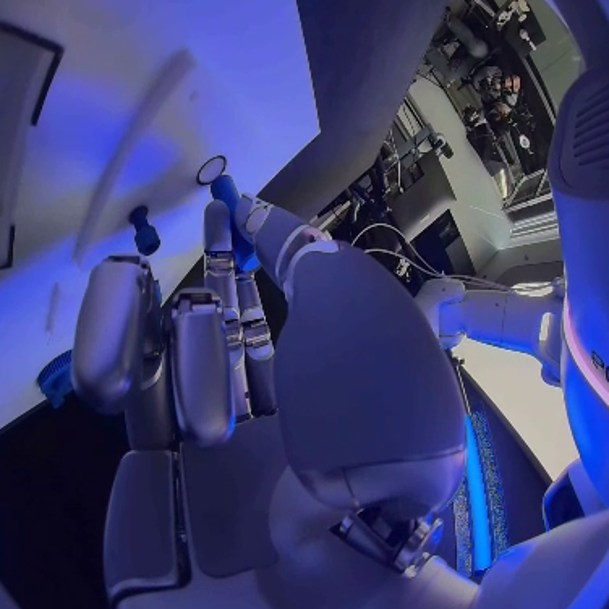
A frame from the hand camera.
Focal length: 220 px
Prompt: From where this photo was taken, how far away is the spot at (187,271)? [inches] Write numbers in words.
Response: Nine inches.

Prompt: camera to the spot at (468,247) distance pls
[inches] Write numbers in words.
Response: Eighty-nine inches.

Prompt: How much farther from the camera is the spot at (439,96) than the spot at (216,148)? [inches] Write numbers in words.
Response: Sixty-nine inches.

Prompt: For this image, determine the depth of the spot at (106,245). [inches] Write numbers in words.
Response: Four inches.

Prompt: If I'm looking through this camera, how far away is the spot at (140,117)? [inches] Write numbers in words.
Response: Two inches.

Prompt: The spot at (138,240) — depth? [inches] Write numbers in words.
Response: Four inches.

